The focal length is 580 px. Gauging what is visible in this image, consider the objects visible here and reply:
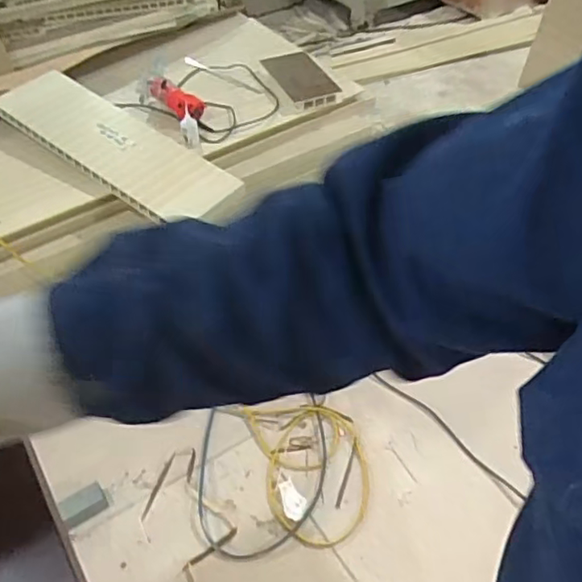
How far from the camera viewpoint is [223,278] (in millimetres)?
299

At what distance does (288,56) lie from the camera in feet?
6.244

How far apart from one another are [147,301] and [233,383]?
0.231 feet

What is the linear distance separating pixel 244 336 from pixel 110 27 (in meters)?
2.370

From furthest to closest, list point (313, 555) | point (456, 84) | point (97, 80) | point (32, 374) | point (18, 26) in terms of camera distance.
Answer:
1. point (456, 84)
2. point (18, 26)
3. point (97, 80)
4. point (313, 555)
5. point (32, 374)

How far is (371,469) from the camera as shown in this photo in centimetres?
138.3

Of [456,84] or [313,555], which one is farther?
[456,84]

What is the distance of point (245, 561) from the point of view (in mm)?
1248

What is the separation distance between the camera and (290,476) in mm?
1359

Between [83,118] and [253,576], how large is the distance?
4.015 feet

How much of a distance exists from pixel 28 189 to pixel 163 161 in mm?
372

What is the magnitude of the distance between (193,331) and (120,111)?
149.0 cm

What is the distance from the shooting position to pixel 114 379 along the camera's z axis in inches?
11.74

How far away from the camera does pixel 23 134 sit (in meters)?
1.619

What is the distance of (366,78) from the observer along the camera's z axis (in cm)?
260.9

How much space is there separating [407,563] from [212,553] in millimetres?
419

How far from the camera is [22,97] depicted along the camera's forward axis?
1591 millimetres

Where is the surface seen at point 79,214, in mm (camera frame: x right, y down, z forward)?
(-530, -191, 1448)

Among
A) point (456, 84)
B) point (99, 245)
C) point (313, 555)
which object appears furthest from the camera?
point (456, 84)

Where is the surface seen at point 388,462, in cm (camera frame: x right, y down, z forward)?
(23.0, 40.6, 139.1)

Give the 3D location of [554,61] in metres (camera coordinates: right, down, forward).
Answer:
(0.925, -0.807, 2.072)

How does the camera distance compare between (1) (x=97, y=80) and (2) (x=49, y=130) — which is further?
(1) (x=97, y=80)

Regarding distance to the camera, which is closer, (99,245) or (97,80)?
(99,245)
